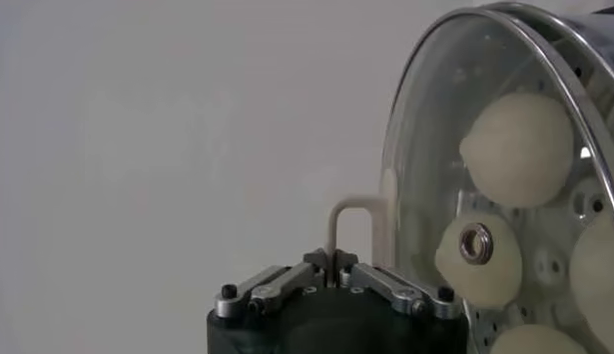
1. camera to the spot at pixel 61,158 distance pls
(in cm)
That's 51.9 centimeters.
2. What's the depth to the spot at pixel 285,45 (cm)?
Roughly 53.0 centimeters from the viewpoint.
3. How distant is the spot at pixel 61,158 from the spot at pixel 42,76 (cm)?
13.5 centimeters or so.
